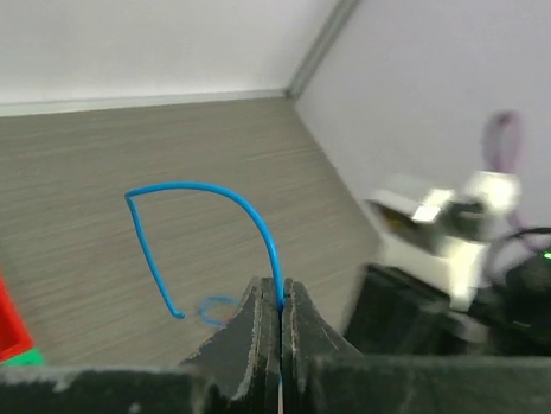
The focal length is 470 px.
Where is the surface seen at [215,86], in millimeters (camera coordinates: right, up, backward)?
(-121, 241, -953)

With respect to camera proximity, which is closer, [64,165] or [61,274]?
[61,274]

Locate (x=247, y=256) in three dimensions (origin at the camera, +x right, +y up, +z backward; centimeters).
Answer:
(-4.5, -8.0, -74.2)

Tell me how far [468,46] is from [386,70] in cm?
16.5

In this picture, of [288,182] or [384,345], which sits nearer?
[384,345]

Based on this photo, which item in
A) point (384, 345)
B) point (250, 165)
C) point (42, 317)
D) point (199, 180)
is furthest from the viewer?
point (250, 165)

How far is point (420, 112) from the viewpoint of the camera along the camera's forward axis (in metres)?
0.852

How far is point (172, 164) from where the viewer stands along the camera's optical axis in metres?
0.787

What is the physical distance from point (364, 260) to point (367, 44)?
0.418m

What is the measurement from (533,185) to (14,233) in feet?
2.475

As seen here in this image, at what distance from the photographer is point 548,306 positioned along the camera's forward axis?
26.8 centimetres

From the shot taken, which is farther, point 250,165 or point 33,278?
point 250,165

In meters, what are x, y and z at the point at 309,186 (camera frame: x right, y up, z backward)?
(0.067, 0.038, -0.904)

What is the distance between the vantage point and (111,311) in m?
0.598

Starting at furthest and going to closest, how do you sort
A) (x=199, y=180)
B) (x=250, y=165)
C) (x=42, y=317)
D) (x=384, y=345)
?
(x=250, y=165) → (x=199, y=180) → (x=42, y=317) → (x=384, y=345)

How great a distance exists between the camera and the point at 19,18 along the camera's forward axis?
640 mm

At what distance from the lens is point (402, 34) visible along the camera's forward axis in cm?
85.4

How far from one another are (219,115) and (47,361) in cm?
54.1

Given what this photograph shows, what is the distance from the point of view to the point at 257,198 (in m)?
0.827

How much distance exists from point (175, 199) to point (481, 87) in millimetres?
527

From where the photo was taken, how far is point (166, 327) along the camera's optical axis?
2.021 feet

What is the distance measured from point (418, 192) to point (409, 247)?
3.8cm

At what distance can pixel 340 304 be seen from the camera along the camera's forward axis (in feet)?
2.514
